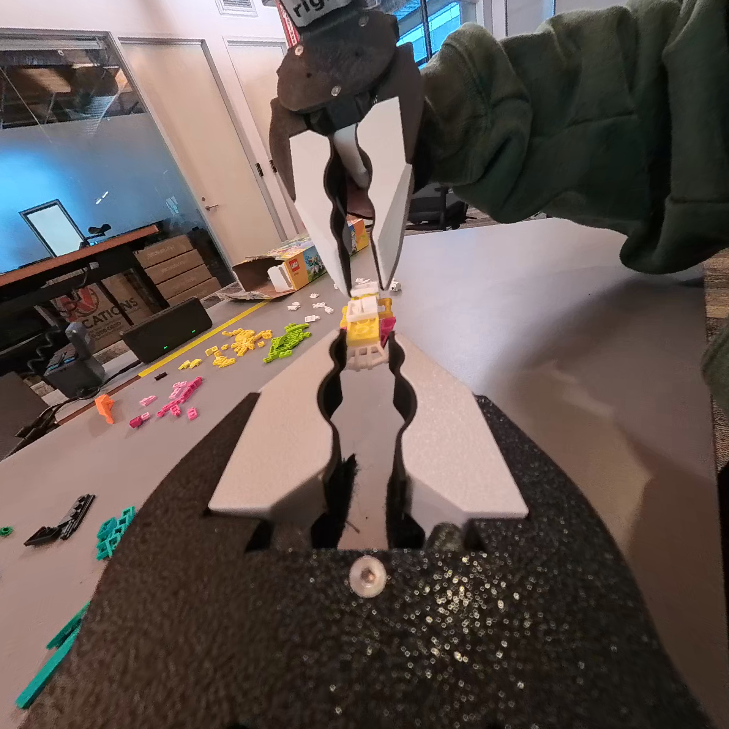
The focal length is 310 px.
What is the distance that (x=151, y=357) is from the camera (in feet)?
1.622

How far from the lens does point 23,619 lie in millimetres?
186

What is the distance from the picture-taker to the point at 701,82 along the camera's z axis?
0.178m

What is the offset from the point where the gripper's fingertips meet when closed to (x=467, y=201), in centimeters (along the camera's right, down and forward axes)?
(9.4, -13.3, 12.7)

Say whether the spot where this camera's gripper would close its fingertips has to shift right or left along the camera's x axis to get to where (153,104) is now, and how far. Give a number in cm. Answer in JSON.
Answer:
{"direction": "left", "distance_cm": 218.3}

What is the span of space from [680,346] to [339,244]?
250 millimetres

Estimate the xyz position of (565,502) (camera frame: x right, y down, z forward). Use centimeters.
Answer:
(4.3, 2.9, 6.5)

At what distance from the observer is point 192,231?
143.44 inches

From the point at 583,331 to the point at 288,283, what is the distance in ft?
1.582

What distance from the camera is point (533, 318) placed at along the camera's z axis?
298 mm

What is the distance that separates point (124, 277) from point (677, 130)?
14.030ft

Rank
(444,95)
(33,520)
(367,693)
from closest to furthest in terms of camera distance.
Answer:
1. (367,693)
2. (444,95)
3. (33,520)

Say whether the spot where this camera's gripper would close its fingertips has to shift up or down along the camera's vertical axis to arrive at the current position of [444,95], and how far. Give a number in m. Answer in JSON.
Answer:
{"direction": "up", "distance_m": 0.174}

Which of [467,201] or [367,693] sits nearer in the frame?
[367,693]

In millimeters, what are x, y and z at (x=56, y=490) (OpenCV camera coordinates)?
(-287, 117, 284)

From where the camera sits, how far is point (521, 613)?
0.046m

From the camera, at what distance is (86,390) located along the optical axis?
450 millimetres

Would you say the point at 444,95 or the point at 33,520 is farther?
the point at 33,520

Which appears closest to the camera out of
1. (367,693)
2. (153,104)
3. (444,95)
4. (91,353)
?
(367,693)

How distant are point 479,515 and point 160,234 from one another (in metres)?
4.434

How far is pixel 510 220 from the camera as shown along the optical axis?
0.906ft

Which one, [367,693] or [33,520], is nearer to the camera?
[367,693]

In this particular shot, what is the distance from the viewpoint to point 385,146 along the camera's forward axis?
16.3cm

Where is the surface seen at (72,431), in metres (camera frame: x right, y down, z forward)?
(-0.355, 0.082, 0.372)

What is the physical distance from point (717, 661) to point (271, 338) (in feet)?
1.440

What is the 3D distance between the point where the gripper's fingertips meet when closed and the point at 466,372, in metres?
0.139

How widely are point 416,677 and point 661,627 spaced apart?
13.7 cm
